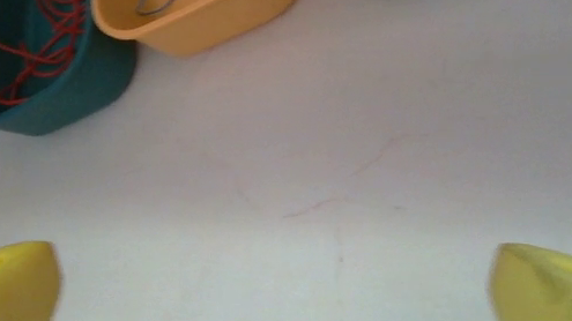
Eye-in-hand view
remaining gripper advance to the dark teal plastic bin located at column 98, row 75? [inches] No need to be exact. 10 in
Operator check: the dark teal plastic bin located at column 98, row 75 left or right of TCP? Left
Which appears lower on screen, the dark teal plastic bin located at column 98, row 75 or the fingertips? The fingertips
